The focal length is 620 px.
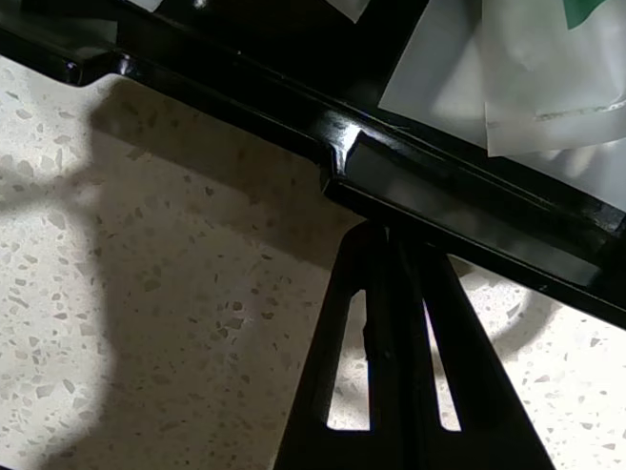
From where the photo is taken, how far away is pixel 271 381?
0.653 feet

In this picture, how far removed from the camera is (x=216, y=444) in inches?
8.36

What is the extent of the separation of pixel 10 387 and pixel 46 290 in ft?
0.14

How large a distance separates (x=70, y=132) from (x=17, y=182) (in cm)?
2.3

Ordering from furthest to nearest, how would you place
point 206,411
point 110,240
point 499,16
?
point 206,411
point 110,240
point 499,16

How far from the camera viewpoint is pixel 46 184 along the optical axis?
0.569 ft

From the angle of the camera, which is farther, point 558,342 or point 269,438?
point 269,438

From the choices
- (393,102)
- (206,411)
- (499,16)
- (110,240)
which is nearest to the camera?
(499,16)

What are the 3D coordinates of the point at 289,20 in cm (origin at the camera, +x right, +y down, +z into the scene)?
(-0.5, -5.0, 14.8)

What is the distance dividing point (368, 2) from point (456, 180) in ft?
0.15

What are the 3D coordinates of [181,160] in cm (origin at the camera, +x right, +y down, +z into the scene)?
(-3.5, -1.9, 16.8)

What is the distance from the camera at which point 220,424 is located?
0.21 metres

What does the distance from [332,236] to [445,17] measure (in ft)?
0.21

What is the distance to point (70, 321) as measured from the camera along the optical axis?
0.19m

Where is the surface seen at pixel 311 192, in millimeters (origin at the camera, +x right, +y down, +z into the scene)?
(0, -11, 168)

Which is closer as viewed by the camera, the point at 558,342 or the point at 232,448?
the point at 558,342

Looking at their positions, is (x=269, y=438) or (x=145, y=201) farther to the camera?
(x=269, y=438)

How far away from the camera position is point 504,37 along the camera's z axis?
0.420ft

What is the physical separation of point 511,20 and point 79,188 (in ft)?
0.39

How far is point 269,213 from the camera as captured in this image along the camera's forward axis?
0.17m

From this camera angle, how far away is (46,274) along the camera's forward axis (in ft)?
0.61

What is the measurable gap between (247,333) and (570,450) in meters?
0.12

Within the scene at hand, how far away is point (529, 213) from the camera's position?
15.5cm
